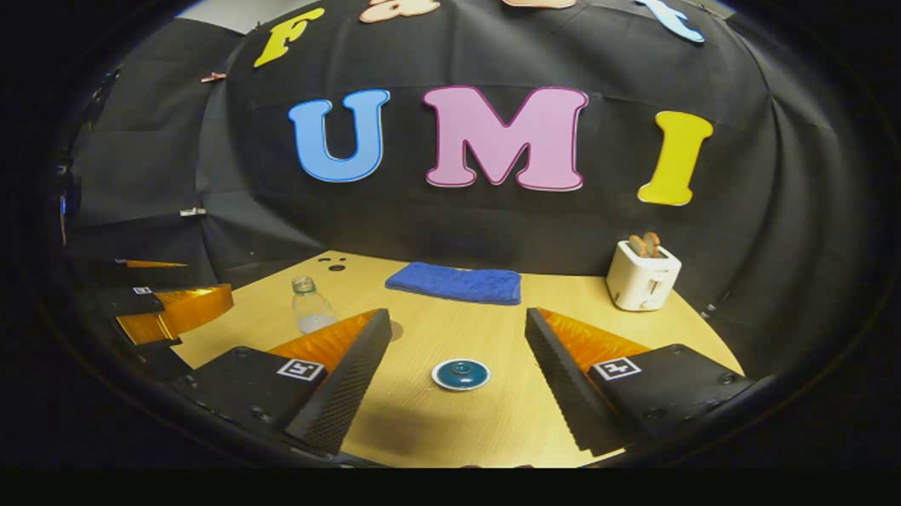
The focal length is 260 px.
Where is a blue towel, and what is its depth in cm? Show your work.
Position in the image: (481, 285)
Edges: (391, 277), (519, 289)
Span in the image = sqrt((519 - 391)^2 + (289 - 277)^2) = 129 px
True span: about 34.0 cm
Distance = focal length * true span / span in the image = 260 * 34.0 / 129 = 68.5 cm
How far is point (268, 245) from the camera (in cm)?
69.6
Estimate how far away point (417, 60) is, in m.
0.458
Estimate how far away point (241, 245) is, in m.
0.633
